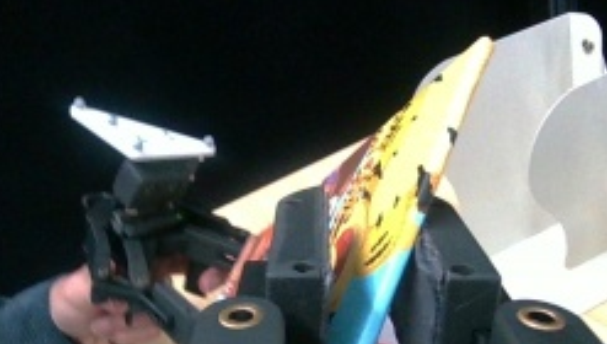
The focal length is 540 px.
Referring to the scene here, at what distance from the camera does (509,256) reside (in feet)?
1.393

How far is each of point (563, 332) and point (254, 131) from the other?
1.075 m

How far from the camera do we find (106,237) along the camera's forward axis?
33.1 cm

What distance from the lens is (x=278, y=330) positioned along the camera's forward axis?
0.226ft

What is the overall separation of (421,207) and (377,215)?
0.025 m

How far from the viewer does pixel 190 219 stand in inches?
14.62

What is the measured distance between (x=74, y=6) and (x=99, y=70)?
0.107 m

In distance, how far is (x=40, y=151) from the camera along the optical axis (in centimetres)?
91.2

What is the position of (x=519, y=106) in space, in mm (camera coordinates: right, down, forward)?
(155, -46, 384)

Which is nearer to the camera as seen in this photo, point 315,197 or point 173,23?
point 315,197

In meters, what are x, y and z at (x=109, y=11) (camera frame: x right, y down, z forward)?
(-0.322, -0.266, 0.907)

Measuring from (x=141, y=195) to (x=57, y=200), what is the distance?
2.337 feet

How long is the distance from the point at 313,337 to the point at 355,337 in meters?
0.012

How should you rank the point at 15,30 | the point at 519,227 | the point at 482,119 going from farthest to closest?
1. the point at 15,30
2. the point at 519,227
3. the point at 482,119

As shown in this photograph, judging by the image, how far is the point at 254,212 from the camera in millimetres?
613

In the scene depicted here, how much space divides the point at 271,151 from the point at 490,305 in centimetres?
109.2

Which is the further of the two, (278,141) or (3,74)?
(278,141)

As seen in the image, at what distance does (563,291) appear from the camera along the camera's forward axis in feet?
1.237

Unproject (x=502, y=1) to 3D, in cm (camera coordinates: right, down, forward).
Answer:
(53.9, -45.9, 147.2)

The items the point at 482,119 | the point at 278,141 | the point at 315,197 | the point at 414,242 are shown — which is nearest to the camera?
the point at 414,242

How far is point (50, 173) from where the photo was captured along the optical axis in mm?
929

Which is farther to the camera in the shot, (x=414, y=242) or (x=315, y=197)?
(x=315, y=197)

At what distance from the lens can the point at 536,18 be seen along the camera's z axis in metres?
1.478
